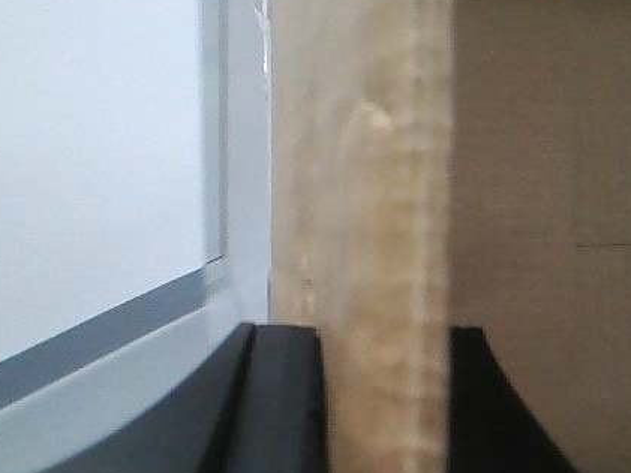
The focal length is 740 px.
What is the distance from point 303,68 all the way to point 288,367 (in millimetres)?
61

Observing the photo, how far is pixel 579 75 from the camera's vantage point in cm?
34.3

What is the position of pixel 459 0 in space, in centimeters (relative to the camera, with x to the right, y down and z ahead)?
(6.7, -11.0, 34.0)

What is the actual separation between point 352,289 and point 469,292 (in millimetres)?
263

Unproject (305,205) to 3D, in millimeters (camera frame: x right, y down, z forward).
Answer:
(-2, -6, 134)

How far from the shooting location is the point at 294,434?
0.271 feet

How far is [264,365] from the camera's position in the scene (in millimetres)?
98

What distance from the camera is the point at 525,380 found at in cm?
33.9

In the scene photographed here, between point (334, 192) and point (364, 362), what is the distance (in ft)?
0.088

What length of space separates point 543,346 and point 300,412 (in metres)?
0.279

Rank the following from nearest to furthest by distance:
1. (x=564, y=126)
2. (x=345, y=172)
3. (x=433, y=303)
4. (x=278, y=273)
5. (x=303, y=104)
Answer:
(x=433, y=303)
(x=345, y=172)
(x=303, y=104)
(x=278, y=273)
(x=564, y=126)

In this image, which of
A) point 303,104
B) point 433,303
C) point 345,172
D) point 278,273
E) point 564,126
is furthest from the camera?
point 564,126

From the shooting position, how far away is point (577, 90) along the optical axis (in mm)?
344

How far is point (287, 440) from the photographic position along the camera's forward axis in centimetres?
8.2

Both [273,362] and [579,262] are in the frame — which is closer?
[273,362]

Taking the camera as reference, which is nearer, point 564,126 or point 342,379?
point 342,379

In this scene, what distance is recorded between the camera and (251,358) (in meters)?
0.100

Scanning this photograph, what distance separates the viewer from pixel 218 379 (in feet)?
0.304

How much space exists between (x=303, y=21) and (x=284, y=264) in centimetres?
5.6

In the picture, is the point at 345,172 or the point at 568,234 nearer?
the point at 345,172

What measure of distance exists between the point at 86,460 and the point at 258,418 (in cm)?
2.1

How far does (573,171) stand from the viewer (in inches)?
13.58

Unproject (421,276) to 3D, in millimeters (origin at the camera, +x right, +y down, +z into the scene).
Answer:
(10, 4, 71)
